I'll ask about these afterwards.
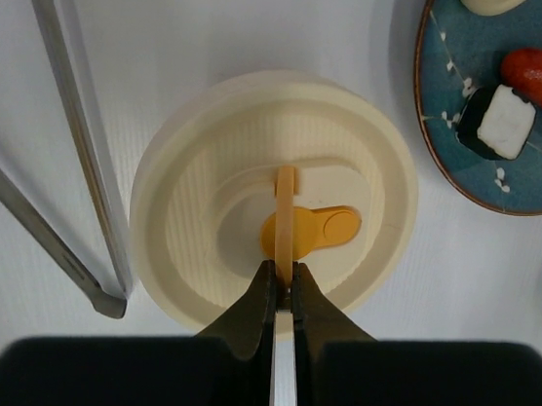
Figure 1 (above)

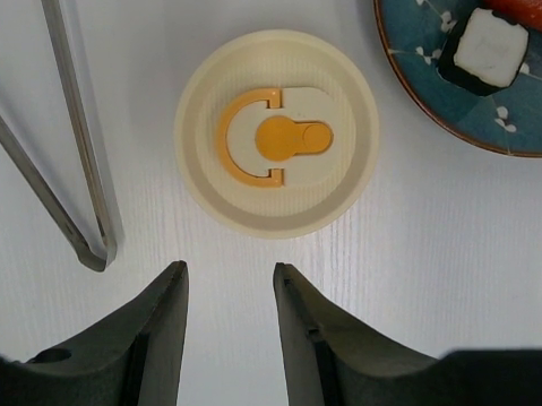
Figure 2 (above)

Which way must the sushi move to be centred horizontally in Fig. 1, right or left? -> Left.
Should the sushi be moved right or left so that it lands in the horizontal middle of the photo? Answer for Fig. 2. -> Left.
